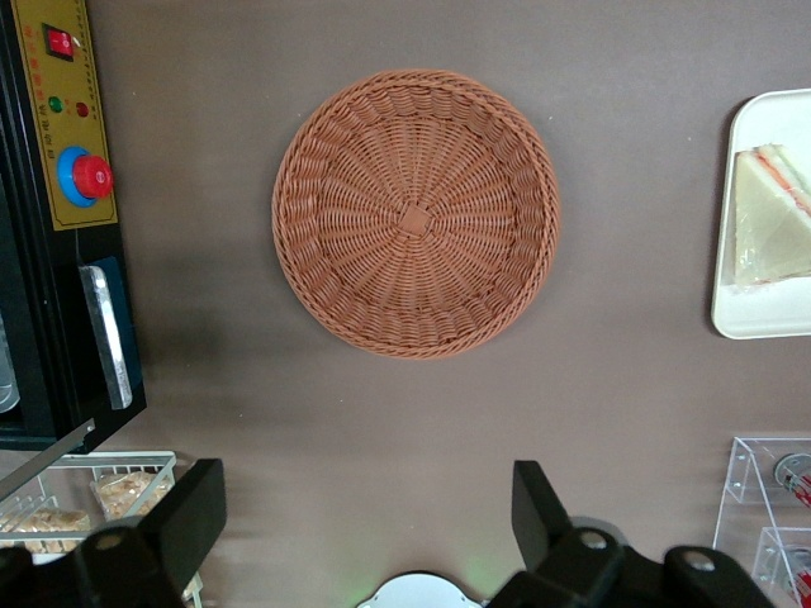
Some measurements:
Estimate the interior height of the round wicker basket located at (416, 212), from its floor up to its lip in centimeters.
4.4
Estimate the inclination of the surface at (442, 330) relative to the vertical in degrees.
42
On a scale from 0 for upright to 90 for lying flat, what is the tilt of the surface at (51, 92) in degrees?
2
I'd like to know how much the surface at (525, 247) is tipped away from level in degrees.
57
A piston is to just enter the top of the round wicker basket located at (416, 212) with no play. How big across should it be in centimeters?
26.9
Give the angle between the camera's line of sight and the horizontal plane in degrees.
73
